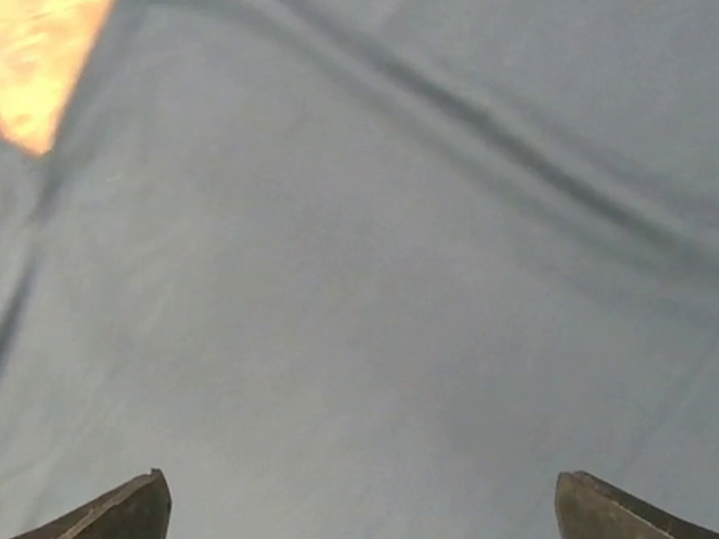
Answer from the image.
> Tell me the distance from the camera to the point at x=631, y=29. [centimetres]
27.9
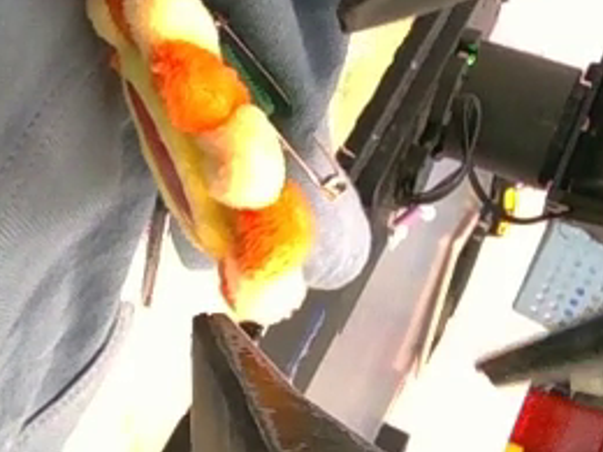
> Tell me the distance from the camera to the point at x=534, y=413. [centimetres]
292.6
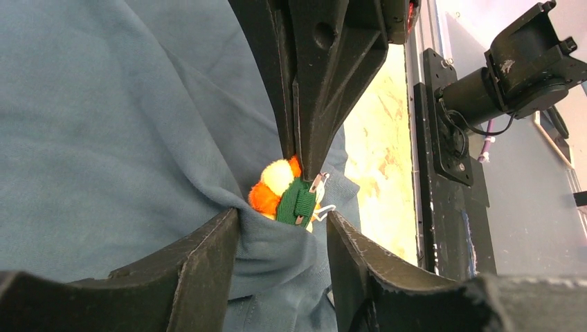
> Tell me the distance from the camera to the point at x=274, y=277. [centimetres]
16.1
